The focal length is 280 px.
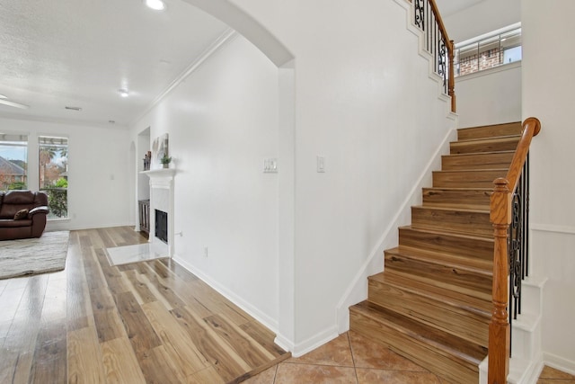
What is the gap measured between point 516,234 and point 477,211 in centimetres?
71

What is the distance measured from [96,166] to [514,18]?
894 centimetres

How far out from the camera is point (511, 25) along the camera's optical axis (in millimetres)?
4027

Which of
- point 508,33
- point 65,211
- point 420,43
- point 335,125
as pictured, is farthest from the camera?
point 65,211

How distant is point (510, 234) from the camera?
1.51 meters

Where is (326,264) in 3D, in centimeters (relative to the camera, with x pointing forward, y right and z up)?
(205, 29, -53)

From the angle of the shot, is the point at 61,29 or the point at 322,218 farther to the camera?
the point at 61,29

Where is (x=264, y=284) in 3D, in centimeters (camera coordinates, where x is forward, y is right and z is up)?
(235, -19, -77)

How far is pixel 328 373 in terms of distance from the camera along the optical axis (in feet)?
5.57

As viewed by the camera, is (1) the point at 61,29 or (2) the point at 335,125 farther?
(1) the point at 61,29

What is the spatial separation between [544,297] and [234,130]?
2.70 meters

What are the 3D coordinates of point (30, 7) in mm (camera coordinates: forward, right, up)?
(2385, -2183, 1562)

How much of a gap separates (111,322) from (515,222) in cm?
299

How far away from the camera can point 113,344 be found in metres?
2.01

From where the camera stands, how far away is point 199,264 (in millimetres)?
3473

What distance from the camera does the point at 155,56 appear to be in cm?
333

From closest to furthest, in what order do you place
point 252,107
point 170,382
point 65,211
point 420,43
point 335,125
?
point 170,382 → point 335,125 → point 252,107 → point 420,43 → point 65,211

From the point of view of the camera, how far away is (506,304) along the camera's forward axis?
4.54ft

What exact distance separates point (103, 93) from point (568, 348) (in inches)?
248

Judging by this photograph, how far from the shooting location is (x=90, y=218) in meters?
7.20

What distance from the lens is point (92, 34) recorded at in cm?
284

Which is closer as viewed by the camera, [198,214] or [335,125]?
[335,125]

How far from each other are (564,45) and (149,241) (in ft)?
19.8
